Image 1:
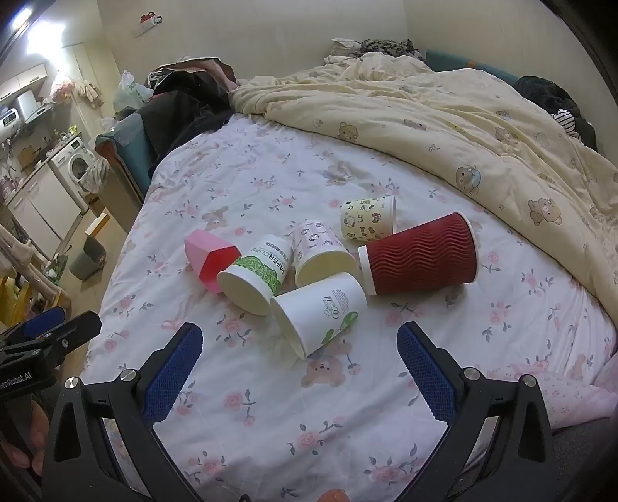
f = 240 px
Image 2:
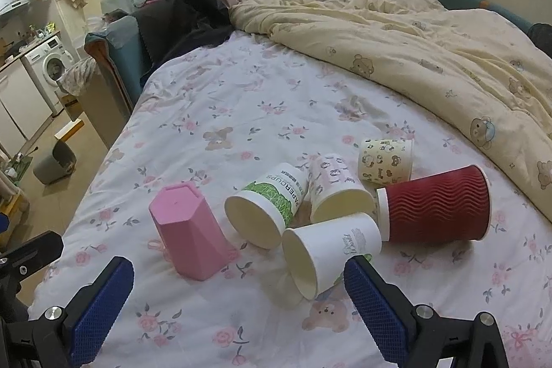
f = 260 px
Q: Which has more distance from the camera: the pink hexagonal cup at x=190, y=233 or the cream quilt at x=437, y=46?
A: The cream quilt, by depth.
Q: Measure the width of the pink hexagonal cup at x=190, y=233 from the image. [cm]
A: It's about 5.4 centimeters across.
